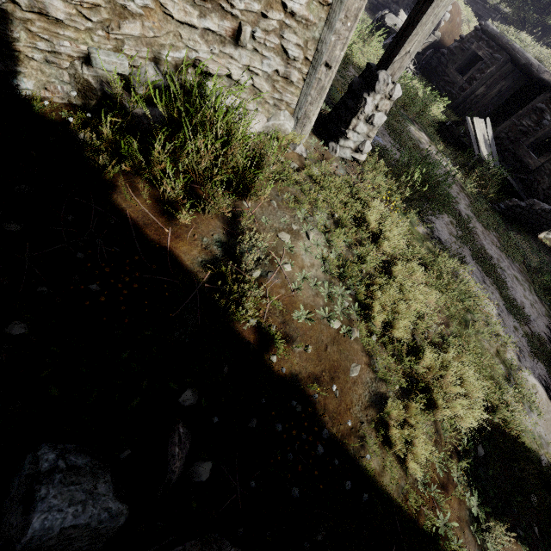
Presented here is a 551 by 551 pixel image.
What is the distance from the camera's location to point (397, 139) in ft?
21.6

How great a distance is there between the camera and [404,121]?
7.71 m

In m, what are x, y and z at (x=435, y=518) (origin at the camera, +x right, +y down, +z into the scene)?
(1.35, 2.05, 2.32)

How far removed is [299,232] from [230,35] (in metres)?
2.21

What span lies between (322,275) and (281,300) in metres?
0.70

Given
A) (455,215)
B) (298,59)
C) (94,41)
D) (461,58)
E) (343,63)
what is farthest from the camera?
(461,58)

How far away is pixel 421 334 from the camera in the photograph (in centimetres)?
360

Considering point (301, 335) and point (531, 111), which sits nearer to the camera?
point (301, 335)

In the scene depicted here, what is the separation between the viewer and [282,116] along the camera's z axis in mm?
3926

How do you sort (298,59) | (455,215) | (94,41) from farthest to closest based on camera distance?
(455,215)
(298,59)
(94,41)

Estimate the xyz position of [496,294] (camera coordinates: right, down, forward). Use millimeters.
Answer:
(4080, 358, 5090)

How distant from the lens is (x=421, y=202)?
514cm

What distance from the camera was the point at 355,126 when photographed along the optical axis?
454 centimetres

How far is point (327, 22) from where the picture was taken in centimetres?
324

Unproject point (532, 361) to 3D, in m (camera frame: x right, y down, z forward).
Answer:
(4.17, 1.39, 4.47)

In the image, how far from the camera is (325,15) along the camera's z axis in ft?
10.5

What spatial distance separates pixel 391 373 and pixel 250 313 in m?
1.77

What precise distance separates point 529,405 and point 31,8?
699cm

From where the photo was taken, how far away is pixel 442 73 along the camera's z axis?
42.9 feet

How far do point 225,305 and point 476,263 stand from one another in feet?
17.2

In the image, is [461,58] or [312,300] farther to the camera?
[461,58]

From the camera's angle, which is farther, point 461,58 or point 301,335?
point 461,58

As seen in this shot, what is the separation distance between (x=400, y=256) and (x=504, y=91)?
12.8 m
